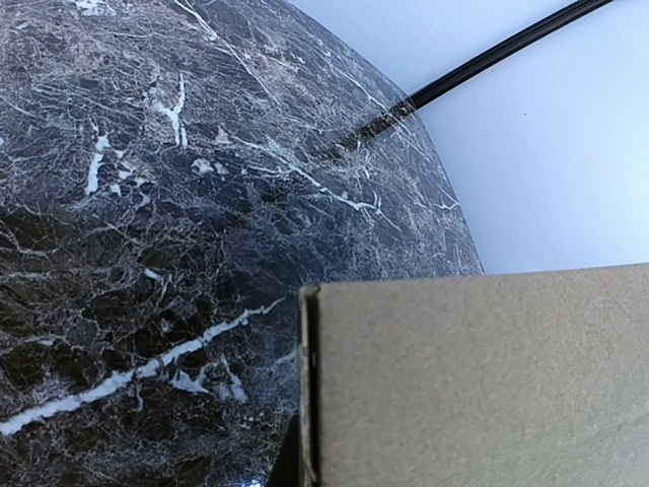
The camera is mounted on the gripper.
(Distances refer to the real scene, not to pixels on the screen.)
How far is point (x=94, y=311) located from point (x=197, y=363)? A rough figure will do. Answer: About 6 cm apart.
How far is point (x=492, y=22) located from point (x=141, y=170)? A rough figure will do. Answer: About 80 cm apart.
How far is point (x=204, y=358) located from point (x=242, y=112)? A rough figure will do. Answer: About 19 cm apart.
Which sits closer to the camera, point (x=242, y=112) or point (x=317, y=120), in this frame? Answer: Going with point (x=242, y=112).
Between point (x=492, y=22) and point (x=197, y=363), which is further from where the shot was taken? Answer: Farther: point (x=492, y=22)
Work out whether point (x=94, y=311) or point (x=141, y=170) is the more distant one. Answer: Point (x=141, y=170) is the farther one.
